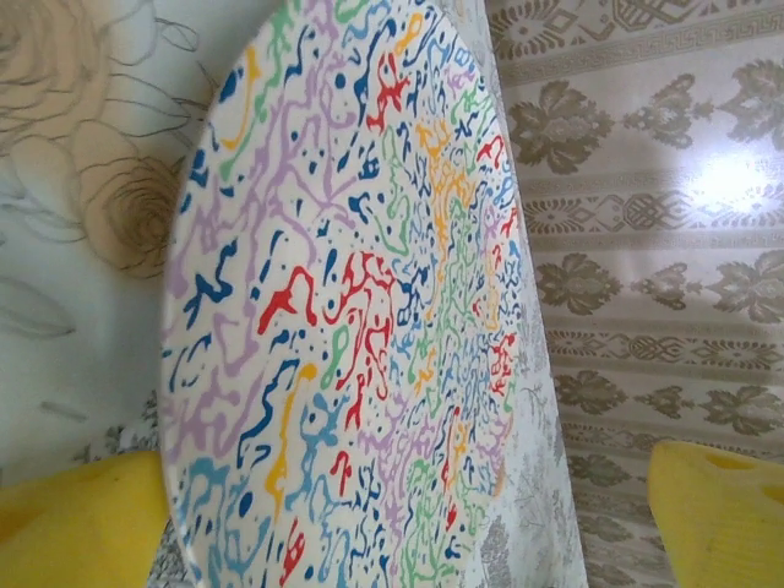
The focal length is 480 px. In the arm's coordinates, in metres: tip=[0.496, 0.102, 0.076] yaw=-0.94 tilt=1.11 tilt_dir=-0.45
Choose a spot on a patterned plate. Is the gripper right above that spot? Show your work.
Patterned plate: pixel (341, 317)
Where the gripper would land: (241, 435)
Gap right in the picture ~ 0.042 m
Gap up in the picture ~ 0.026 m
Picture right, in the arm's axes = (cos(yaw), sin(yaw)) = (cos(-0.94), sin(-0.94)) = (0.590, -0.808)
Picture up, in the arm's axes = (-sin(yaw), cos(yaw)) = (0.808, 0.590)
Move = gap right * picture right + gap up * picture up = 0.042 * (0.590, -0.808) + 0.026 * (0.808, 0.590) = (0.046, -0.019) m
Goal = tip + move = (0.496, 0.102) + (0.046, -0.019) = (0.542, 0.083) m
Length of the move = sqrt(0.046**2 + (-0.019)**2) = 0.050 m
Lined up (within 0.02 m)? 0.050 >= 0.02, so no
